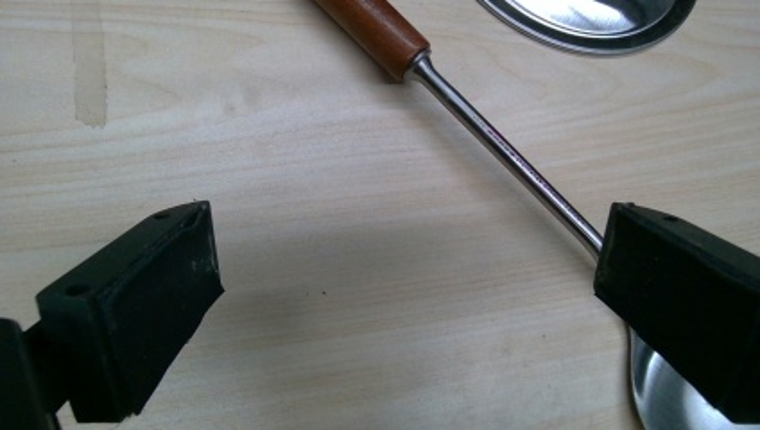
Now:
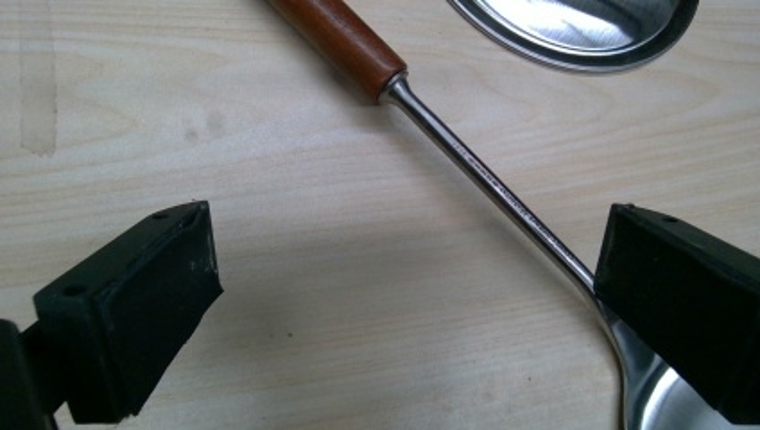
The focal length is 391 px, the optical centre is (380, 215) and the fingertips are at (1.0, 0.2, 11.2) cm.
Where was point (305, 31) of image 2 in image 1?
[335, 13]
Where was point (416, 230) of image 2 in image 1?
[438, 198]
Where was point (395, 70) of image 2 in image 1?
[419, 49]
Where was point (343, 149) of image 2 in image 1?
[369, 123]
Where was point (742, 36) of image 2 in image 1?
[742, 22]
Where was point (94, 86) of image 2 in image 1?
[139, 64]
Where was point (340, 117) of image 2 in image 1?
[366, 94]
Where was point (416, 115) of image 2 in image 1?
[440, 92]
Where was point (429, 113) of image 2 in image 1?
[452, 90]
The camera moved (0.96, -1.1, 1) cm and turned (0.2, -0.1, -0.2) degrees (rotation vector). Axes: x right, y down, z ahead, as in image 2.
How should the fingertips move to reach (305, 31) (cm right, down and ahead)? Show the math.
In image 1: (335, 13)
Lens distortion: small
With the camera's turn undone = (335, 13) rotated by (-0.2, 0.1, 0.2) degrees = (336, 15)
Disparity in x = 336 − 305 = 31 px
Pixels from centre = 336 − 380 = -44 px
Depth = (focal length × move right − pixels from centre × move ahead) / disparity = (391 × 0.96 − (-44) × 1) / 31 = (375.36 − (-44)) / 31 = 419.36 / 31 = 13.5 cm
Right of the camera = (x − centre x) × depth / focal length = (305 − 380) × 13.5 / 391 = -2.6 cm
Down from the camera = (y − centre y) × depth / focal length = (31 − 215) × 13.5 / 391 = -6.4 cm
From the fingertips = (right, down, depth) − fingertips = (-2.6, -6.4, 13.5) − (1.0, 0.2, 11.2) = (-3.6, -6.6, 2.3) cm
Between the fingers? no
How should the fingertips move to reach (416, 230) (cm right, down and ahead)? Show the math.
In image 1: (438, 198)
Lens distortion: small
With the camera's turn undone = (438, 198) rotated by (-0.2, 0.1, 0.2) degrees = (439, 200)
Disparity in y = 200 − 230 = -30 px
Pixels from centre = 200 − 215 = -15 px
Depth = (focal length × move down − pixels from centre × move ahead) / disparity = (391 × (-1.1) − (-15) × 1) / (-30) = (-430.1 − (-15)) / (-30) = -415.1 / (-30) = 13.8 cm
Right of the camera = (x − centre x) × depth / focal length = (416 − 380) × 13.8 / 391 = 1.3 cm
Down from the camera = (y − centre y) × depth / focal length = (230 − 215) × 13.8 / 391 = 0.5 cm
From the fingertips = (right, down, depth) − fingertips = (1.3, 0.5, 13.8) − (1.0, 0.2, 11.2) = (0.3, 0.3, 2.6) cm
Between the fingers? no
